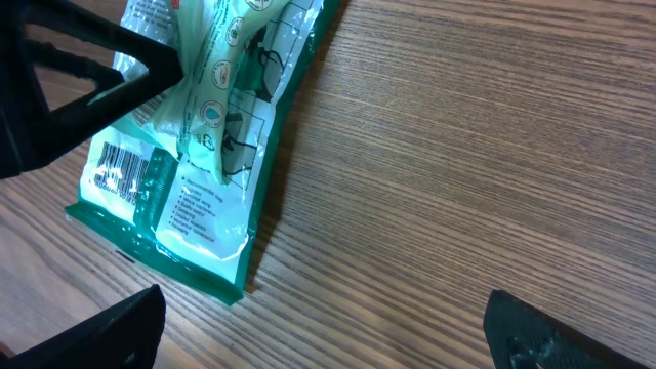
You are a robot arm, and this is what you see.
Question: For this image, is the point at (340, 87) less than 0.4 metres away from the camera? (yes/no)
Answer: yes

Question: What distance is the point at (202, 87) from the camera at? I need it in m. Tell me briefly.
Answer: The depth is 0.168 metres.

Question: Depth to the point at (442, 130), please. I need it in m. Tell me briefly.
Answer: 0.155 metres, roughly.

